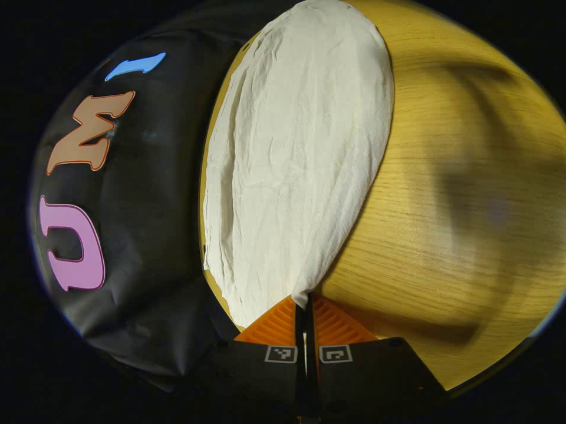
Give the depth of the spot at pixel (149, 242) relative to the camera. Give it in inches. 17.9
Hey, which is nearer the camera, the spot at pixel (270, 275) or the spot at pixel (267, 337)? spot at pixel (267, 337)
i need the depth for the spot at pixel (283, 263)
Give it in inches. 6.0
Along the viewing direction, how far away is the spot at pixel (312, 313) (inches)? 3.9
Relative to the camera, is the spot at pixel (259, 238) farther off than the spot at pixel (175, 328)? no
